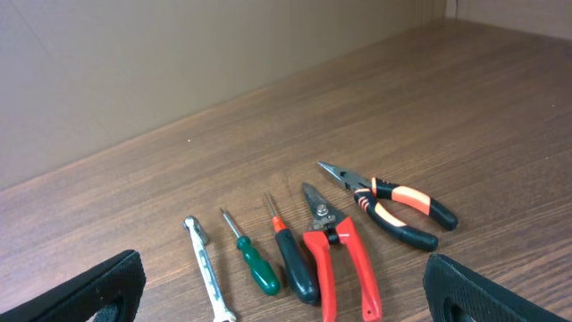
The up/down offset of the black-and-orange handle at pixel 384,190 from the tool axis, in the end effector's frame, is 0.081 metres down.
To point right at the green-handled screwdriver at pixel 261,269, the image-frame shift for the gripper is down.
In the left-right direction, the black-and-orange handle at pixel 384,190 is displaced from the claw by 0.103 metres right.
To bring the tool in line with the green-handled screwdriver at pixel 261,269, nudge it left.
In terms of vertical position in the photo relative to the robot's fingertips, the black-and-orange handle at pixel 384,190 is further up.
